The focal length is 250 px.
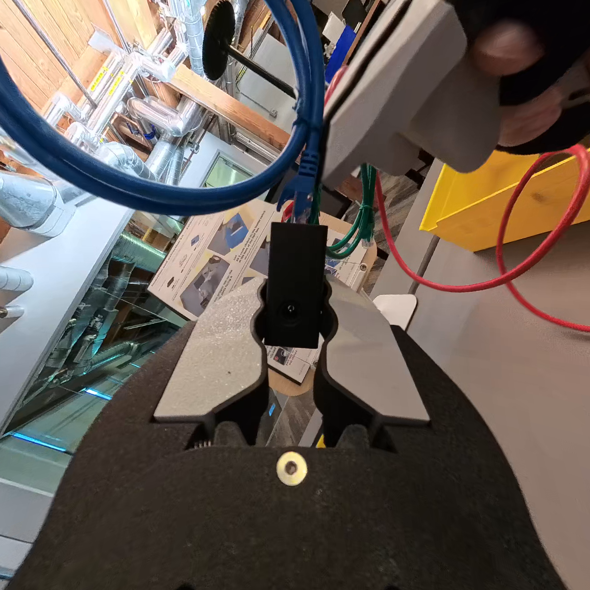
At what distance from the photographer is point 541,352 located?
266 millimetres

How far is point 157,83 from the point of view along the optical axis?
9.034 ft

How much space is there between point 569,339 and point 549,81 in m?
0.279

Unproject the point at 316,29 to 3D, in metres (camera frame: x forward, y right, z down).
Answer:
(0.100, 0.009, -0.107)

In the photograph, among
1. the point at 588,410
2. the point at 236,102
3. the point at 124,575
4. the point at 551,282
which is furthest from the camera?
the point at 236,102

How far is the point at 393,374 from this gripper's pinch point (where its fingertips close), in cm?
8.3

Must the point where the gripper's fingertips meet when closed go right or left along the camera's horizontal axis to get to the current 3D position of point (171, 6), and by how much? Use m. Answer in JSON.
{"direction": "left", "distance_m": 1.046}

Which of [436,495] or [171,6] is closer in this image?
[436,495]

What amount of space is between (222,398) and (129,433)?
0.022m

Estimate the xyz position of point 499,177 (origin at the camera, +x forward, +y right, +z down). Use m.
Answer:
(0.445, 0.368, -0.211)

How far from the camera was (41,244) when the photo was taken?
7.648 feet

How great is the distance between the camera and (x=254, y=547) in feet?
0.131

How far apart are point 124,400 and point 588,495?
13.00 inches

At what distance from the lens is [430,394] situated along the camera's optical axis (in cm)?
6.9

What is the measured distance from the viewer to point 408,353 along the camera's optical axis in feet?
0.267

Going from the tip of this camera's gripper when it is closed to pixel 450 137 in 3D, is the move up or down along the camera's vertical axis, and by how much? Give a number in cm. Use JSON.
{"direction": "up", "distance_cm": 5.1}

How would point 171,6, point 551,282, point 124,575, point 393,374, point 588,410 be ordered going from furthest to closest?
point 171,6
point 551,282
point 588,410
point 393,374
point 124,575

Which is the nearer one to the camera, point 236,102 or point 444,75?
point 444,75

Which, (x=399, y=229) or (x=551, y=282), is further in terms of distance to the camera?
(x=399, y=229)

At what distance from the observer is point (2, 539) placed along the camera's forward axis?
2.114 m

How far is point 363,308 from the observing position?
0.336 ft

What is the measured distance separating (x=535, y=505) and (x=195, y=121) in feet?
12.652

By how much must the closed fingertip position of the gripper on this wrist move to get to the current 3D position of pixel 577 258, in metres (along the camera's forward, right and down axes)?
(0.134, 0.319, -0.033)

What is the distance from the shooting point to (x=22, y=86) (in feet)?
6.942

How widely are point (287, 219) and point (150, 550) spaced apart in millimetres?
119

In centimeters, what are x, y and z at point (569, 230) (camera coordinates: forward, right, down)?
(30.1, 33.4, -7.8)

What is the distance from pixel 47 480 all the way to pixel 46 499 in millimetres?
342
